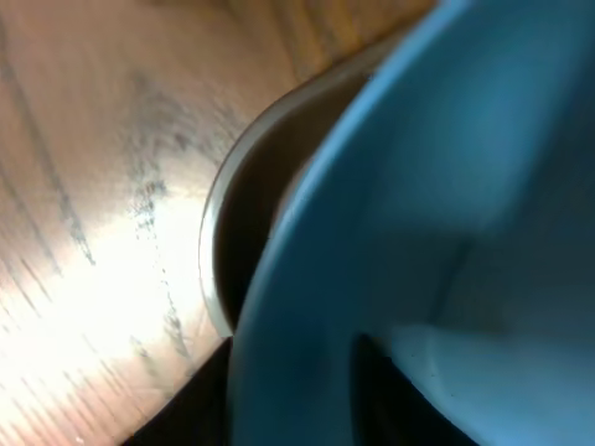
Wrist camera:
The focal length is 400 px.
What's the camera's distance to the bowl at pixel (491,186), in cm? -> The camera is 9.4 cm from the bowl at pixel (491,186).
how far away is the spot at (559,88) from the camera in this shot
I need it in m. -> Close to 0.086 m.
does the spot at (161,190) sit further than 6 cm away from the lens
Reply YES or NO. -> YES.
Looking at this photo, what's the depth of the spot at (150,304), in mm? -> Estimated at 124 mm.
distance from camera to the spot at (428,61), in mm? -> About 84 mm from the camera.
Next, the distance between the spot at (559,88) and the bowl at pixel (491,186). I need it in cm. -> Best guess: 2.4 cm.
